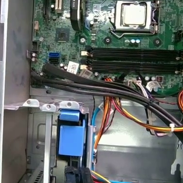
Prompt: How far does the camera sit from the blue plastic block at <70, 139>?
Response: Depth: 16.6 cm.

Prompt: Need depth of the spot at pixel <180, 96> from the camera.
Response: Estimated at 28.3 cm.

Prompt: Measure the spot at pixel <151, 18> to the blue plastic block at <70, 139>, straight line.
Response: About 23.5 cm, straight-line.

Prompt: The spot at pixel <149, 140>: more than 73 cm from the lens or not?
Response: nope

